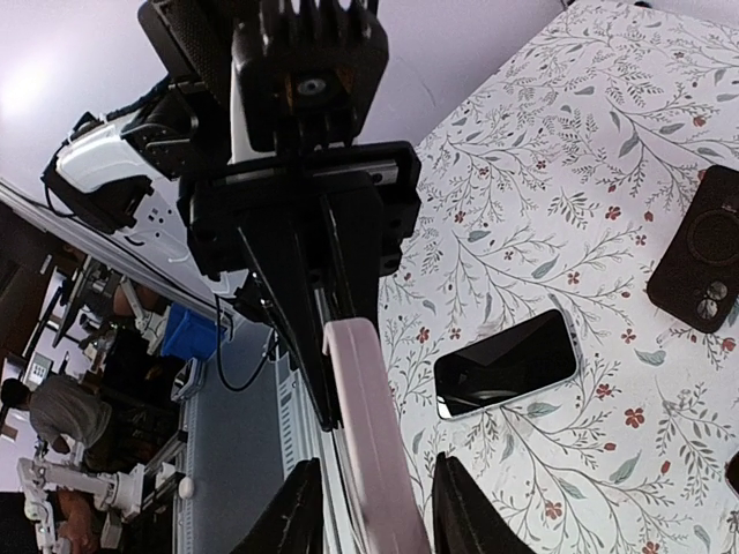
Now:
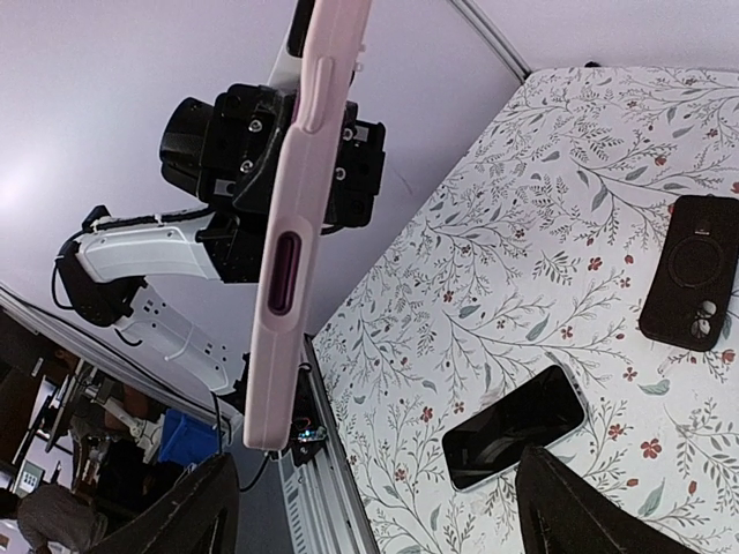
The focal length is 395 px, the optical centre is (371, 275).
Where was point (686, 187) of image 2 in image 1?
[721, 156]
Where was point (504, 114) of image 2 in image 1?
[541, 38]
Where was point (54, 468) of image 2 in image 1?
[63, 358]
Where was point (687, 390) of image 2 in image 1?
[681, 368]
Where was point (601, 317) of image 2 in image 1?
[610, 270]
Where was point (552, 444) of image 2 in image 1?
[539, 390]
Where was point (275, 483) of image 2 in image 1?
[270, 384]
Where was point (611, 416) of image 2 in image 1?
[602, 374]
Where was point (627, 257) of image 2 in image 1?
[647, 214]
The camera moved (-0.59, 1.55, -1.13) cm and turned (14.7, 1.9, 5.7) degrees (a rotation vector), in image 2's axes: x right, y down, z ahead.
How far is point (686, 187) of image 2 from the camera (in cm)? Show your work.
Same point in image 1: (721, 156)
Lens distortion: too large to triangulate
Depth by eye ≈ 30.6 cm
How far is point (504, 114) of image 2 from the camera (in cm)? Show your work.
Same point in image 1: (541, 38)
Lens distortion: too large to triangulate
Depth by eye ≈ 66.4 cm
